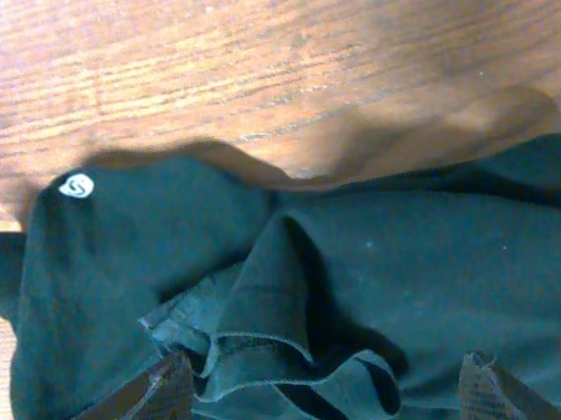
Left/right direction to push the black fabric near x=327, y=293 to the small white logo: left.
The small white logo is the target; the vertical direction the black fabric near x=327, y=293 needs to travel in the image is up.
